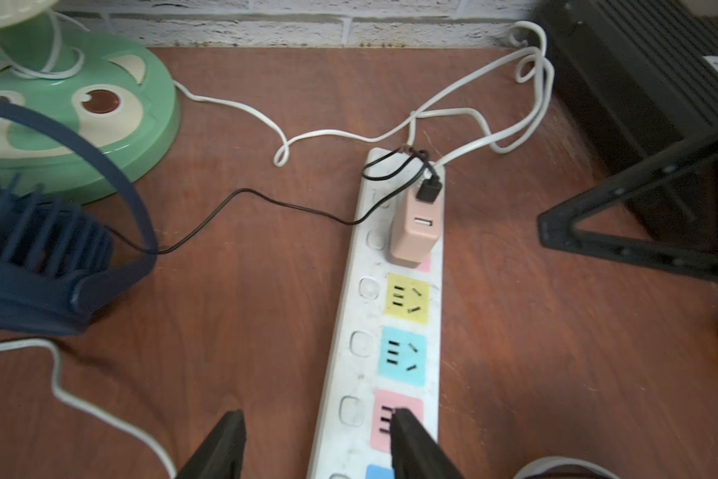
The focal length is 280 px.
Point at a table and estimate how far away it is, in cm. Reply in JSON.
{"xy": [254, 331], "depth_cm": 22.5}
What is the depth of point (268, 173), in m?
0.288
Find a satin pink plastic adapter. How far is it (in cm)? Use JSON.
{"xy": [413, 234], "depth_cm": 19.1}
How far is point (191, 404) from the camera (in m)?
0.201
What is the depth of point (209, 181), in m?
0.276
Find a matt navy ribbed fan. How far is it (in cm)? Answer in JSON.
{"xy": [11, 262], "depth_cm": 13.8}
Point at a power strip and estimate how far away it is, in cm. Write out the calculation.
Location: (363, 314)
Endpoints: (331, 343), (440, 363)
Apparent size = sqrt((440 - 331)^2 + (363 - 343)^2) = 111 px
Physical size ≈ 7.9 cm
Depth = focal length * physical size / apparent size = 280 * 7.9 / 111 = 19.9 cm
